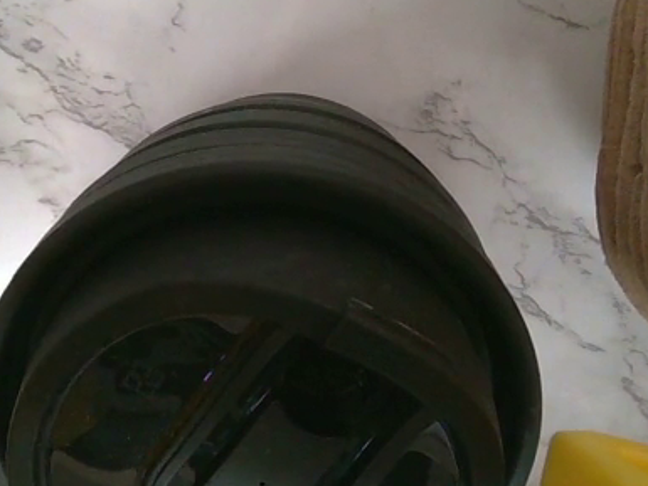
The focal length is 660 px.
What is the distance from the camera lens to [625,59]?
0.417 feet

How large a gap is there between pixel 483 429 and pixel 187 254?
4.4cm

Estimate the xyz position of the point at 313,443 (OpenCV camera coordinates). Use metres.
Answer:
(-0.002, 0.027, 0.091)

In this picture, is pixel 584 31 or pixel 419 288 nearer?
pixel 419 288

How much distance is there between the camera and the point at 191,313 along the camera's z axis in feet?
0.271

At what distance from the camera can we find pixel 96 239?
0.091 metres

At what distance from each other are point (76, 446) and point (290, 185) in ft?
0.156

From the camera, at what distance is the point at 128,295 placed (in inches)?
3.18

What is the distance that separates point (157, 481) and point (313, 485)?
0.022 meters

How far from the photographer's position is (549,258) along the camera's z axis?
187mm

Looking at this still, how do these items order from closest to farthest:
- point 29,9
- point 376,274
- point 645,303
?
1. point 376,274
2. point 645,303
3. point 29,9

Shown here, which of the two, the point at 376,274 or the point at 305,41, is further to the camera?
the point at 305,41

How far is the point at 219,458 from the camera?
0.300 ft

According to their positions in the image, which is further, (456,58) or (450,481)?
(456,58)

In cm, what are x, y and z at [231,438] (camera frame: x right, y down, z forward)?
(-1.3, 2.6, 9.0)

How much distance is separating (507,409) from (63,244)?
0.229 ft

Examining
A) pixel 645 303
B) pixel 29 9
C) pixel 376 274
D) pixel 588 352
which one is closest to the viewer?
pixel 376 274

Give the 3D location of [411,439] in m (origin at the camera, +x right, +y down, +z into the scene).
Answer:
(0.011, 0.026, 0.091)

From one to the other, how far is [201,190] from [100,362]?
0.027 m

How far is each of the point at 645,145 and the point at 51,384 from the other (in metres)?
0.103

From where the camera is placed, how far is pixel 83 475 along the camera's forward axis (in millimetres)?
94

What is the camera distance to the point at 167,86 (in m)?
0.176

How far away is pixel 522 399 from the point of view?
0.103m
